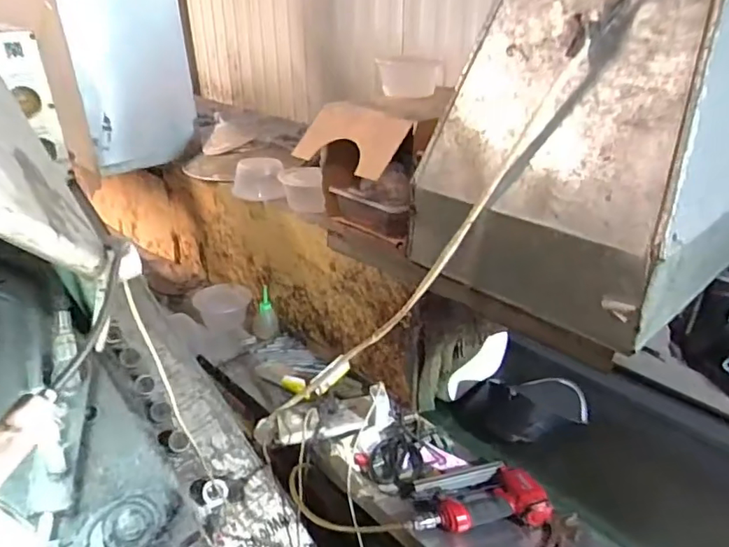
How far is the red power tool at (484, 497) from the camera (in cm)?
79.1
